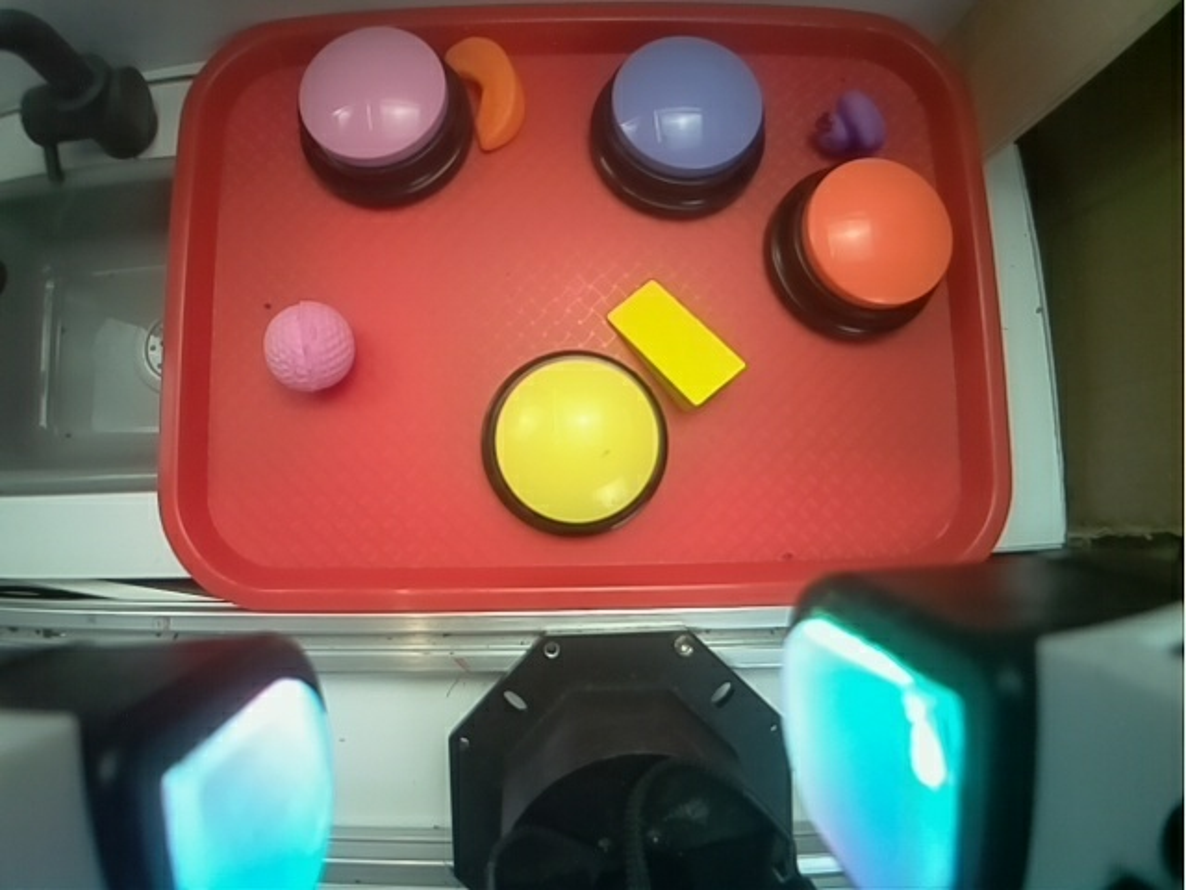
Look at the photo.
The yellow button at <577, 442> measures 3.4 in across.
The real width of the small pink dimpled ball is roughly 1.7 in.
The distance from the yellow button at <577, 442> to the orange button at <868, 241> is 6.8 in.
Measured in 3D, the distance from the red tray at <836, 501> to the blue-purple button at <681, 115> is 8.2 in.
